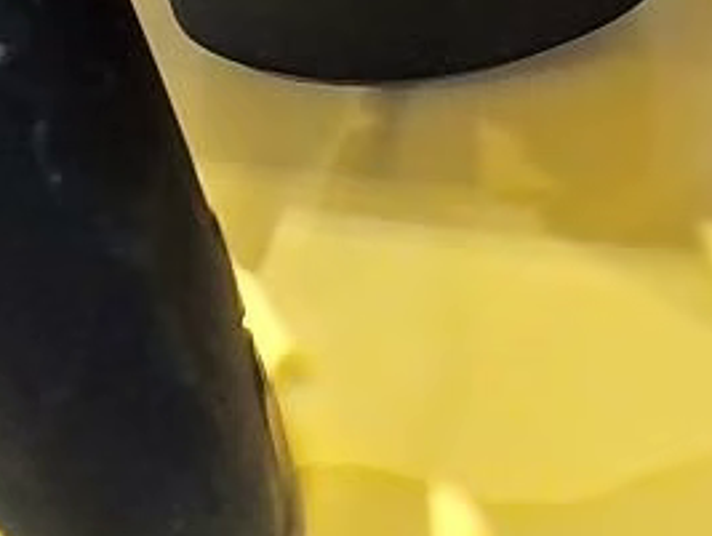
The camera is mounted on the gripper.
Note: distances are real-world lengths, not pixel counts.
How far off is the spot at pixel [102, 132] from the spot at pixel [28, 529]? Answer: I get 4.6 centimetres.
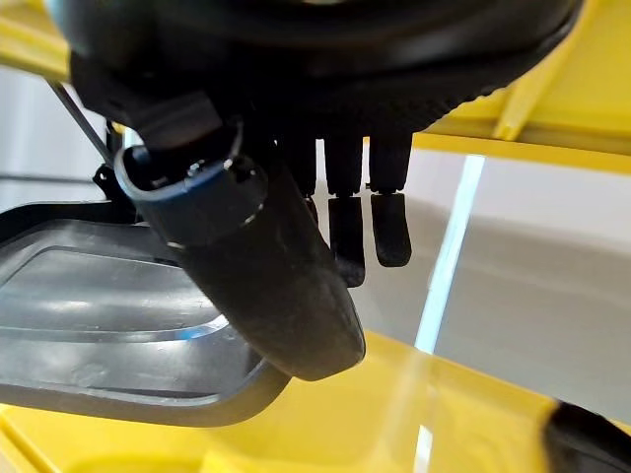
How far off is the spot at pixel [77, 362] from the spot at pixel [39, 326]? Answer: I get 4.1 centimetres.
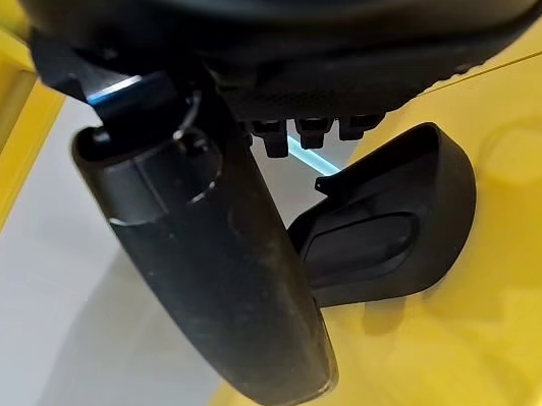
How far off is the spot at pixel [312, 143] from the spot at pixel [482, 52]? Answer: I get 8.0 centimetres.
